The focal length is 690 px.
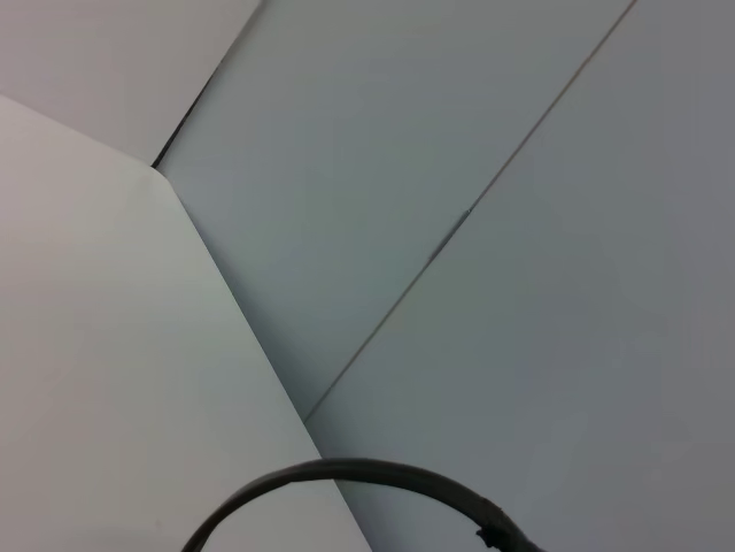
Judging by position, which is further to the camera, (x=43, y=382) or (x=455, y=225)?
(x=455, y=225)

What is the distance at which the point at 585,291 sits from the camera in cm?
43.3

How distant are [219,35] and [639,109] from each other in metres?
0.484

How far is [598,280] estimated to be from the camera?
0.429m

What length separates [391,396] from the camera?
51.0cm

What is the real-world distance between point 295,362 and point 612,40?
1.124 feet

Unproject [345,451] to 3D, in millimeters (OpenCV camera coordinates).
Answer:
(-23, 131, 524)

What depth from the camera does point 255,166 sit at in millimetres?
697

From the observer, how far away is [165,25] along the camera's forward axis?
0.724m

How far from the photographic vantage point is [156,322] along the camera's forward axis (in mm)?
513

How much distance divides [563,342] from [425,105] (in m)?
0.237

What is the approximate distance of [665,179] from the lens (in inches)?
16.49

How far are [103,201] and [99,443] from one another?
31.9 cm

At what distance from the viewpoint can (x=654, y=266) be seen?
40.9cm

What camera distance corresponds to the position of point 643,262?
0.414 meters

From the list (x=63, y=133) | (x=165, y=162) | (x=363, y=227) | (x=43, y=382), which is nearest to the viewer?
(x=43, y=382)

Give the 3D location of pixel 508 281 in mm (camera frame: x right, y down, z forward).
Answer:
(90, 2, 472)

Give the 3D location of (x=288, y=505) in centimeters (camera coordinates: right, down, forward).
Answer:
(-5.3, 14.1, 43.1)

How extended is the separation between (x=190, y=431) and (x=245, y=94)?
425 mm

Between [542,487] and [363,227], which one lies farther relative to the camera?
[363,227]

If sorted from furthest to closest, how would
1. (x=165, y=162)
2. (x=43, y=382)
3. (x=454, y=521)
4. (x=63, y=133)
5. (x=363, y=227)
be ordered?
(x=165, y=162) → (x=63, y=133) → (x=363, y=227) → (x=454, y=521) → (x=43, y=382)

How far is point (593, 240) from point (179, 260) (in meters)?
0.367

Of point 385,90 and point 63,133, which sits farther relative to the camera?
point 63,133
